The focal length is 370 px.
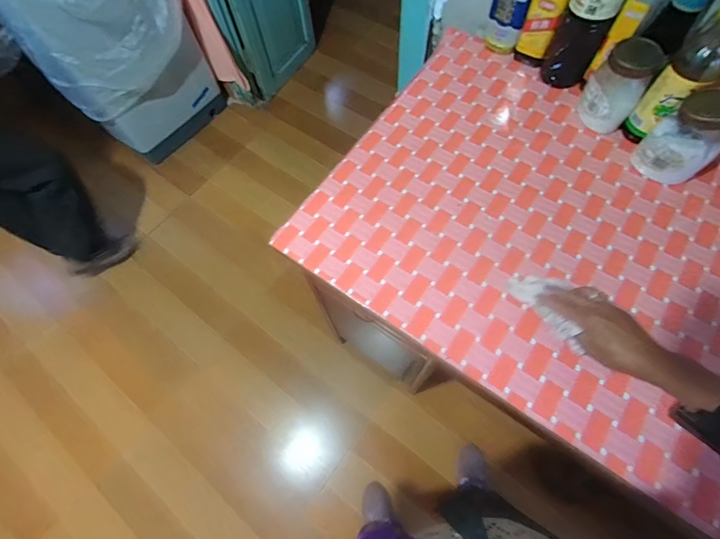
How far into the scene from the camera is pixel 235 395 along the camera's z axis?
1278 millimetres

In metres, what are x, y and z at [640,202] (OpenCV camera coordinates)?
(0.476, -0.114, 0.620)

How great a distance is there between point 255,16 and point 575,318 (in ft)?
5.597

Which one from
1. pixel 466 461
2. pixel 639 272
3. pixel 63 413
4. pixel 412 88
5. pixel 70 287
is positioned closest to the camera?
pixel 639 272

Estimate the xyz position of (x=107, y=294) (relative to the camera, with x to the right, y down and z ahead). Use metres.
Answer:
(-0.977, 0.098, 1.416)

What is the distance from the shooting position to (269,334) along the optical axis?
1.396 metres

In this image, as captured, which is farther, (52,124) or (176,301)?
(52,124)

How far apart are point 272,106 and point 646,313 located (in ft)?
5.744

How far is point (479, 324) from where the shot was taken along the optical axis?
0.554 meters

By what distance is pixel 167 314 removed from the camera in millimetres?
1389

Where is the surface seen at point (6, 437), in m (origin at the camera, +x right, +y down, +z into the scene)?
(-1.216, 0.578, 1.254)

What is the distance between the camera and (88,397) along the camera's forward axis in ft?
4.271

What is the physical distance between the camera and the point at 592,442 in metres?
0.481

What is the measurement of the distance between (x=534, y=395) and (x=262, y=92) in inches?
69.22

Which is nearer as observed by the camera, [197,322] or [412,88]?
[412,88]

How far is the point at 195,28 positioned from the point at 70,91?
1.749ft

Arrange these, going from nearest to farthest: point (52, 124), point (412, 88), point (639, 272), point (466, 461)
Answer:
point (639, 272)
point (412, 88)
point (466, 461)
point (52, 124)

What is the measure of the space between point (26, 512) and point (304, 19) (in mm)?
2213

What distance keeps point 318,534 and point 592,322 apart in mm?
1074

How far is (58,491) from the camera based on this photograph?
118.7 centimetres

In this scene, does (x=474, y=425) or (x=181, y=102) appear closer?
(x=474, y=425)

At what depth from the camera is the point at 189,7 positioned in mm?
1416

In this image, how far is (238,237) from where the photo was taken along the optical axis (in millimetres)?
1517
